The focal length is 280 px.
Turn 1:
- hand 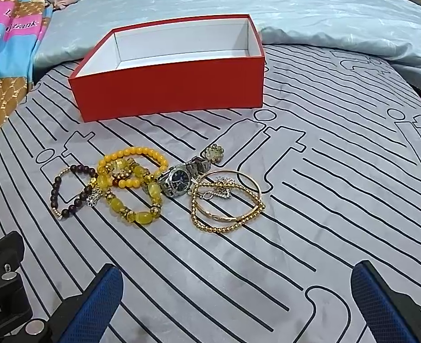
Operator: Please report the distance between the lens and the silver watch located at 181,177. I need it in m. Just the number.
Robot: 0.251
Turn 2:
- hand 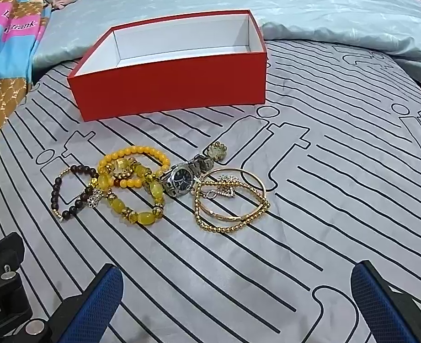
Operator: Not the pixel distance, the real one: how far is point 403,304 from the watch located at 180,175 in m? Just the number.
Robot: 0.201
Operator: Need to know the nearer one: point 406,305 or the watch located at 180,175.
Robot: point 406,305
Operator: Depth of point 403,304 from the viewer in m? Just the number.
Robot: 0.067
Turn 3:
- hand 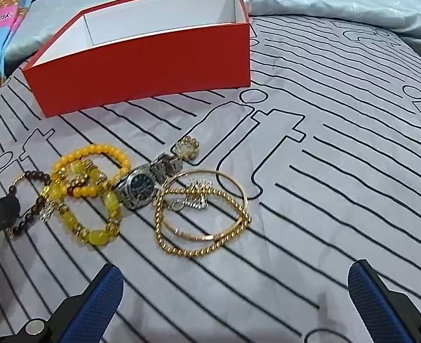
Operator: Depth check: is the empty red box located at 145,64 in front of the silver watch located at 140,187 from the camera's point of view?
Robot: No.
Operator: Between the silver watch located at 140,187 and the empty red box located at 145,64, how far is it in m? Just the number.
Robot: 0.119
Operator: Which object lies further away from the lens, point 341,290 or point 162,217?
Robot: point 162,217
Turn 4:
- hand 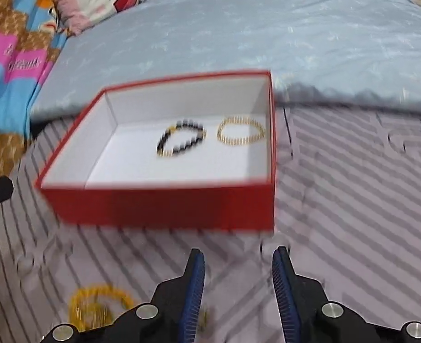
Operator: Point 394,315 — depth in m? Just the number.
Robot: 0.163
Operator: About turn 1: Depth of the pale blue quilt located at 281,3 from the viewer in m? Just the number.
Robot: 0.570
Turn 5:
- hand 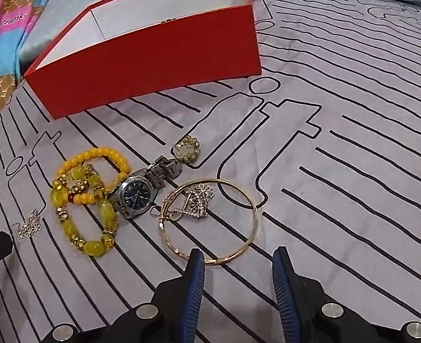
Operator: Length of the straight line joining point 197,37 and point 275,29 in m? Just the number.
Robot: 0.119
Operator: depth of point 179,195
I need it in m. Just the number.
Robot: 0.183
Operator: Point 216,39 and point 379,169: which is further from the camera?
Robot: point 216,39
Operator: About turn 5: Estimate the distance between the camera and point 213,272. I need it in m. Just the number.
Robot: 0.148
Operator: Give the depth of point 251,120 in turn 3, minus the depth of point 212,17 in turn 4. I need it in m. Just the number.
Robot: -0.400
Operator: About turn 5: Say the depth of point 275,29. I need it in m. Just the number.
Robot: 0.277
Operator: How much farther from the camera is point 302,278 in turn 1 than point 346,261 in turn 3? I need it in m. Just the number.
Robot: 0.039
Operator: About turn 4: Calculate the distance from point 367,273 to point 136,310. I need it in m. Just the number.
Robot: 0.195
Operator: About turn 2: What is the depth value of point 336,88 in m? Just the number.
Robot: 0.336
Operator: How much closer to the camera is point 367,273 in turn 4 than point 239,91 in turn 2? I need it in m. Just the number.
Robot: 0.115
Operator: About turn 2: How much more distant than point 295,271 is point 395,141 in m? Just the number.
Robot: 0.073
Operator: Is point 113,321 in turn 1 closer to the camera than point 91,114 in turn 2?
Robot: Yes.
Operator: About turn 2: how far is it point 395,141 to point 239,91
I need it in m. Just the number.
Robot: 0.185
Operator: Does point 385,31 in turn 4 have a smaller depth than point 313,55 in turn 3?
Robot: No.
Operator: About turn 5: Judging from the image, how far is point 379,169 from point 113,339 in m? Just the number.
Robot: 0.166
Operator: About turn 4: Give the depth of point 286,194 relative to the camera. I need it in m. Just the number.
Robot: 0.267
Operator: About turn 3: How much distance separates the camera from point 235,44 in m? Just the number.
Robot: 0.228
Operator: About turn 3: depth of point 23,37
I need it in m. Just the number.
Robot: 0.418
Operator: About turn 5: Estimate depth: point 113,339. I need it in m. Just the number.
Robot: 0.064
